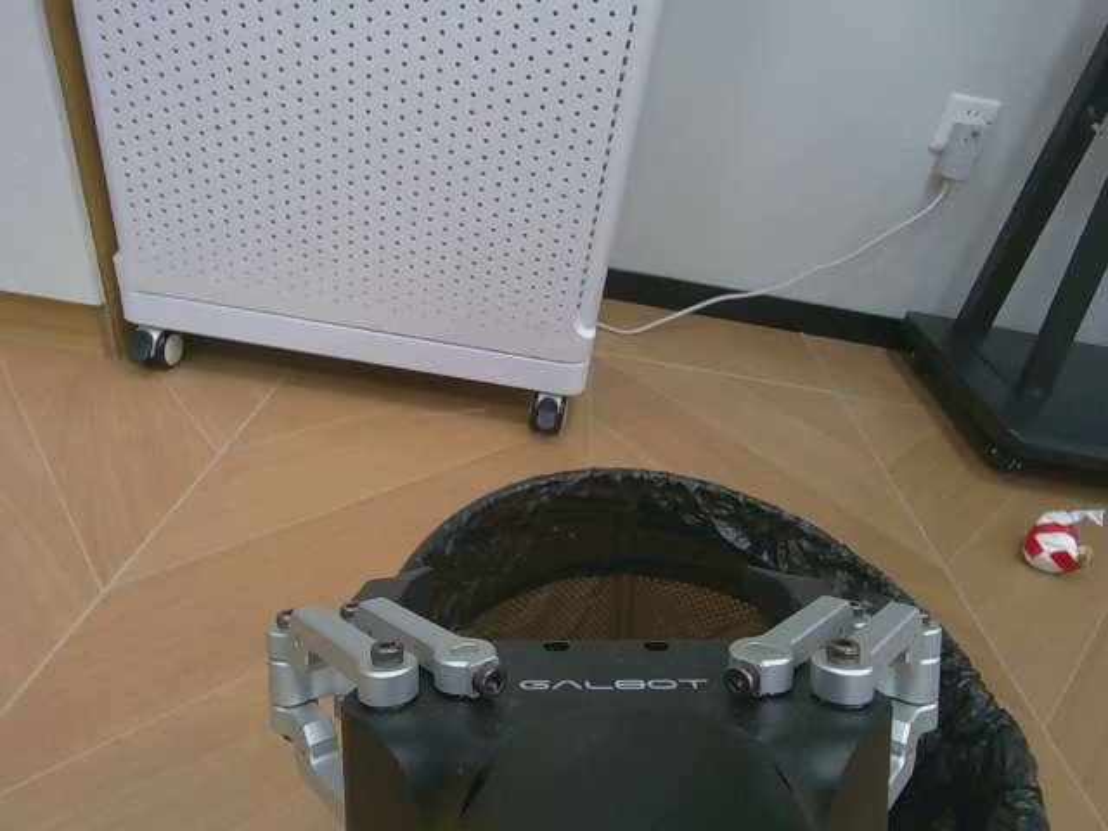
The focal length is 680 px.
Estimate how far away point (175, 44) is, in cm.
62.2
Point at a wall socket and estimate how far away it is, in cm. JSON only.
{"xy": [968, 116], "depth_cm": 104.9}
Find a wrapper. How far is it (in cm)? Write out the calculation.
Pixel: (1053, 542)
Endpoints: (1064, 509), (1064, 573)
Size in the image = 573 - 509 = 64 px
True size ≈ 7.2 cm
Depth = focal length · true size / size in the image = 680 · 7.2 / 64 = 76.5 cm
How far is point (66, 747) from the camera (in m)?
0.43
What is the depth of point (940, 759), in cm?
25.4
